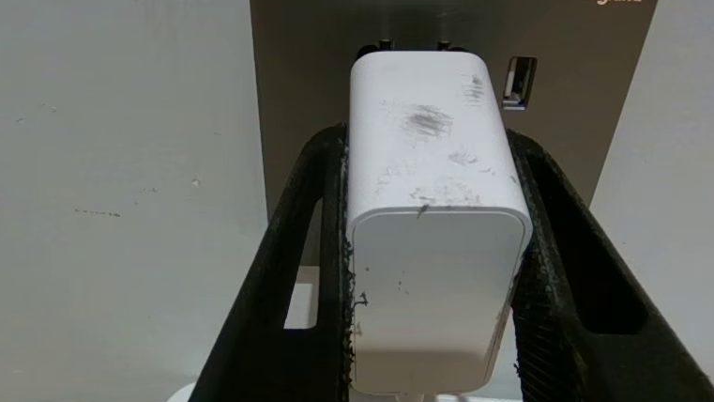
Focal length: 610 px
how far is it the point at (123, 234) to the white adapter at pixel (427, 204)
[A] 7 in
[B] 4 in
[C] 3 in
[D] 2 in
B
how far is it the point at (348, 52) to the grey wall socket at pixel (598, 43)
Measure in inches. Roughly is fine.
2 in
how far is it the point at (443, 225) to the point at (93, 91)
[A] 2 in
[B] 4 in
[C] 8 in
B
Tell me how far into the scene the white adapter at pixel (427, 204) sits, measured from the camera.
[A] 2 in
[B] 4 in
B
What distance is the point at (301, 103) from the camera at?
[A] 9 in
[B] 5 in
[C] 2 in
[D] 3 in
B
What depth would a depth sensor at the camera report for the point at (443, 225)?
[A] 5 in
[B] 4 in
B
